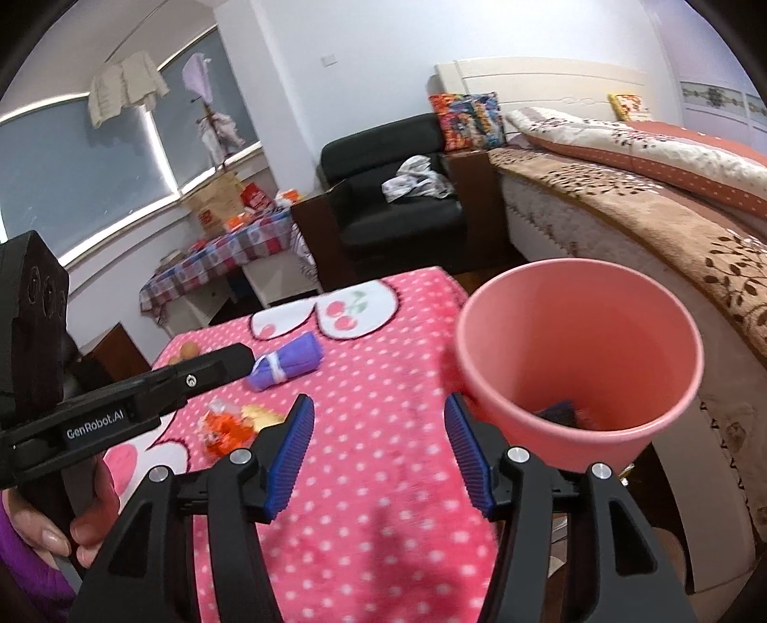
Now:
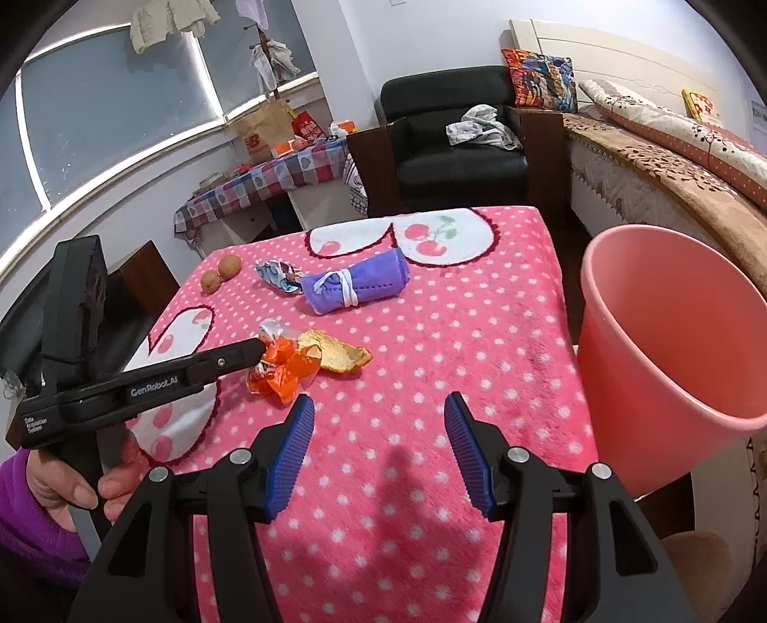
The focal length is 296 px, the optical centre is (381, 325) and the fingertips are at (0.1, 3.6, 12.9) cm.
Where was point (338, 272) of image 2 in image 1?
[268, 356]
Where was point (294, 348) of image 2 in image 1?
[234, 420]
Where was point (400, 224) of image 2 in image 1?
[323, 303]
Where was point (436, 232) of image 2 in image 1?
[350, 307]
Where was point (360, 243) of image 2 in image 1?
[290, 324]
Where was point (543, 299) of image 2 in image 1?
[428, 356]
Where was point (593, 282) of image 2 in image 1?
[463, 345]
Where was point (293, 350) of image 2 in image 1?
[233, 422]
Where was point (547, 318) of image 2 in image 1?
[429, 373]
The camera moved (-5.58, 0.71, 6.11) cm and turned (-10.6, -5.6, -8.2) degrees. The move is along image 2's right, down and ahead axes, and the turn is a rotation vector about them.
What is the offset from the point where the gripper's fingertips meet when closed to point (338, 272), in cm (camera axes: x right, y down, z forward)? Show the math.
Same point in image 1: (268, 356)
Lens distortion: too large to triangulate
Depth: about 26.2 cm
Right of the camera = (x - centre x) * depth / focal length = (338 - 381) * 26.2 / 296 = -3.8 cm
Down from the camera = (y - centre y) * depth / focal length = (272 - 325) * 26.2 / 296 = -4.7 cm
Offset = (right, down, depth) - fingertips = (-3.8, -4.7, 26.2) - (0.1, 3.6, 12.9) = (-3.9, -8.3, 13.3) cm
If I closed now, would that point be between the fingertips? no
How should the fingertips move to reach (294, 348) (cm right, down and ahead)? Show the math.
Same point in image 1: (234, 420)
Lens distortion: too large to triangulate
Depth: about 20.0 cm
Right of the camera: about -6.1 cm
Down from the camera: about 1.6 cm
Offset = (right, down, depth) - fingertips = (-6.1, 1.6, 20.0) - (0.1, 3.6, 12.9) = (-6.2, -2.0, 7.1) cm
If I closed now, would that point be between the fingertips? no
